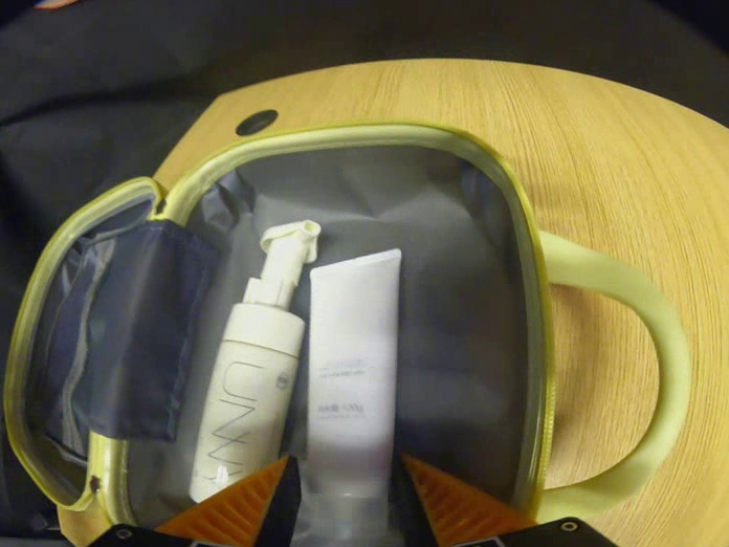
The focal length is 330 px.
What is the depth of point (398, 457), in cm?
14.3
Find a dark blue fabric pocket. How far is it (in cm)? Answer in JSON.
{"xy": [126, 335], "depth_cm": 15.9}
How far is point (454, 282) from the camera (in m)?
0.17
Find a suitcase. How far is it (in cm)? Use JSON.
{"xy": [335, 147], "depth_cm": 17.4}
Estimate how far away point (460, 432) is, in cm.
14.8
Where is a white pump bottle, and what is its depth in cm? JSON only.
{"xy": [249, 383], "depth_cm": 15.8}
